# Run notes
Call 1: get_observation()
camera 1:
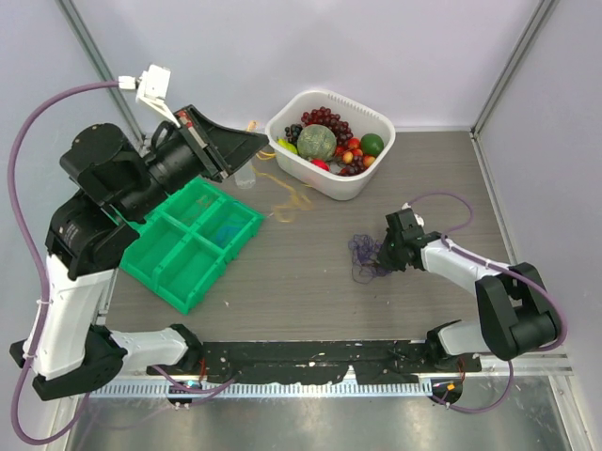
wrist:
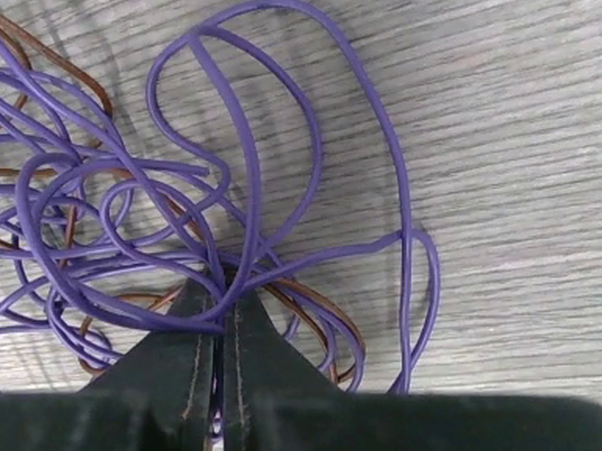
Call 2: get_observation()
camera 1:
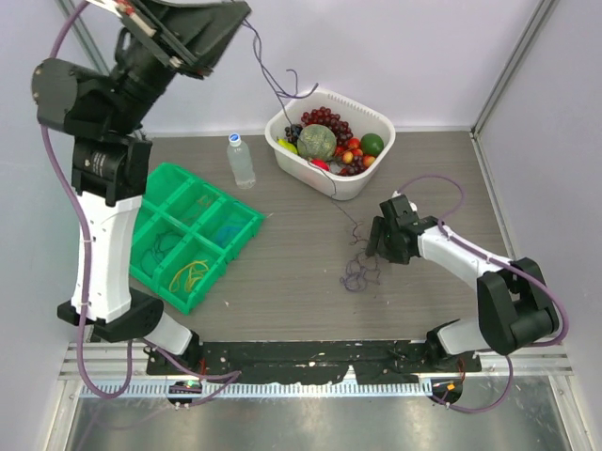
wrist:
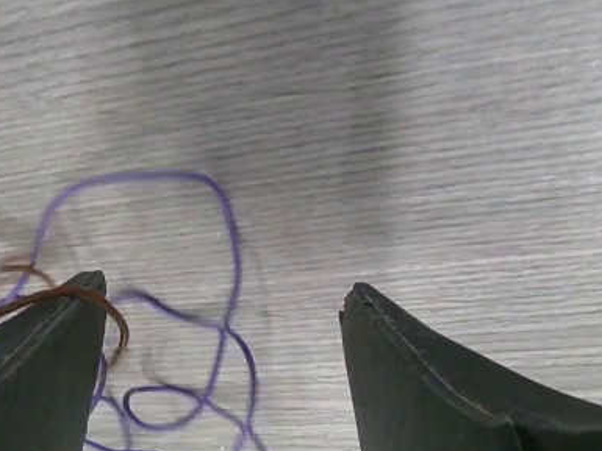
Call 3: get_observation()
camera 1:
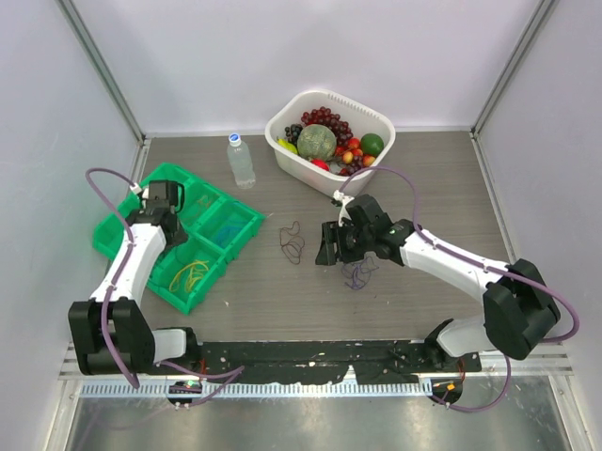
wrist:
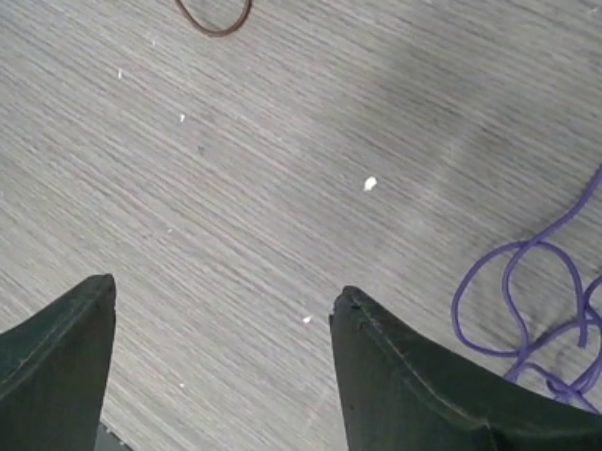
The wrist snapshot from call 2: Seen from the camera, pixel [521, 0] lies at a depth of 13.8 centimeters.
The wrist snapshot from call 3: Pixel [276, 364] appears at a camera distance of 25.6 centimeters.
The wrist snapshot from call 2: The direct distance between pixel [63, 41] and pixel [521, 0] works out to 10.8 centimeters.
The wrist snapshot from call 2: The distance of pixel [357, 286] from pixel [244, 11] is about 6.9 centimeters.
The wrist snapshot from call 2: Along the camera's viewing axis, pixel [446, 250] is 16.7 centimeters out.
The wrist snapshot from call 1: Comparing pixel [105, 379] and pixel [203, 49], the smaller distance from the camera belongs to pixel [105, 379].
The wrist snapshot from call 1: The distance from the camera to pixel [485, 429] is 3.5 centimeters.
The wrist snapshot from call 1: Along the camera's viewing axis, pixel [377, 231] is 13.4 centimeters out.
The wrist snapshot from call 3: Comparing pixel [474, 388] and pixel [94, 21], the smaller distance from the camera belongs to pixel [474, 388].
